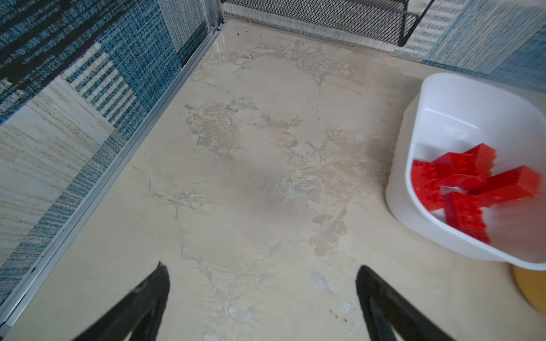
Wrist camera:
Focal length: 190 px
Find the depth of point (93, 146). Answer in inches. Just the number.
12.5

Say the depth of the red legos located at (473, 182). Answer in inches. Just the number.
10.2

the white tub located at (399, 192) vs point (41, 251), which is further away
point (41, 251)

How far does point (355, 153) lie from the point of view of this shot? Answer in inches. Just the number.
12.2

Does the camera see point (405, 212) from a shorter distance than point (386, 313)?
No.

How far is point (35, 222) from where the picture was taken? Answer in inches. Just the number.
10.7

How far into the scene is point (389, 228), counting from the camera? Answer in inches. Just the number.
10.3

Let me check the distance from the white tub located at (399, 192) to point (35, 222). Answer in inches. Just the number.
19.6

